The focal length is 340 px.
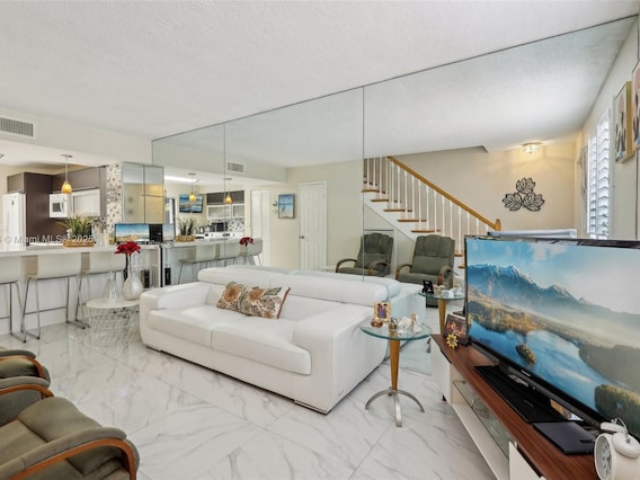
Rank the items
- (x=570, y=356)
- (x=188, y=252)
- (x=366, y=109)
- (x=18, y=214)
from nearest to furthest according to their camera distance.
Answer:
1. (x=570, y=356)
2. (x=366, y=109)
3. (x=188, y=252)
4. (x=18, y=214)

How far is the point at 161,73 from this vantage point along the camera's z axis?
9.88ft

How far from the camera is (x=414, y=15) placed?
7.27 ft

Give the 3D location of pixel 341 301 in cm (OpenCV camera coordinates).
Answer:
(20, 56, 311)

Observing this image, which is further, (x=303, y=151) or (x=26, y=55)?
(x=303, y=151)

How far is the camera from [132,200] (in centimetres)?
556

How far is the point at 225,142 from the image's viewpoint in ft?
15.2

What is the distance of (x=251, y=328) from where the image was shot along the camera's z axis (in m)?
2.75

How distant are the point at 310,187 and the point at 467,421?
2714 millimetres

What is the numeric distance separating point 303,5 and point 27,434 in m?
2.62

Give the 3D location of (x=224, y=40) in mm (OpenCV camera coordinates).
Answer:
(-701, -1469, 2468)

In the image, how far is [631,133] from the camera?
2079mm

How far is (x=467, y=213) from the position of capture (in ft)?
12.7

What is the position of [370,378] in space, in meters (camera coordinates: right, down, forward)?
(0.42, 1.17, 2.89)

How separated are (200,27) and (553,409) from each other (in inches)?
117

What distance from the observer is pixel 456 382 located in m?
2.01

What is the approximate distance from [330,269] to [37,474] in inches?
112

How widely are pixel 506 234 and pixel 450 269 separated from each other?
1681 mm

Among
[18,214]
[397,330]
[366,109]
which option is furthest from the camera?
[18,214]

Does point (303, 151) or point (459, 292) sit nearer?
point (459, 292)

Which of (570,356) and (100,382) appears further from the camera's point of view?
(100,382)

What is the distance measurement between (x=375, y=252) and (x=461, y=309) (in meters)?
0.99

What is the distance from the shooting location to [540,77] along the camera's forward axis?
118 inches
